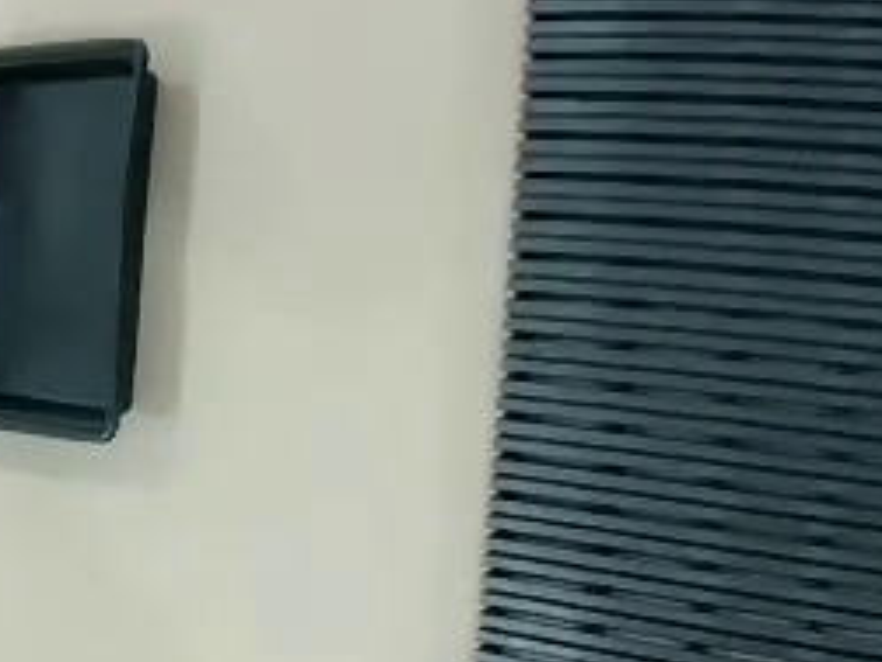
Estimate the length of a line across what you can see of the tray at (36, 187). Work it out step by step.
Actual size ≈ 19.0 cm
Edge pixels: (18, 428), (48, 47)
Size in pixels = √((48 − 18)² + (428 − 47)²) = 382 px
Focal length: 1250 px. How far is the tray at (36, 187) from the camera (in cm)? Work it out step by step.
Distance from the camera = focal length × actual size ÷ size in pixels = 1250 × 19.0 ÷ 382 = 62.2 cm
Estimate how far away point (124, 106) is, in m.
0.592
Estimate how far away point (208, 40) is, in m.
0.566
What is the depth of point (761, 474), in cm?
45.1
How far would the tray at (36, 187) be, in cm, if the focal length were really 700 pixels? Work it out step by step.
Distance from the camera = focal length × actual size ÷ size in pixels = 700 × 19.0 ÷ 382 = 34.8 cm
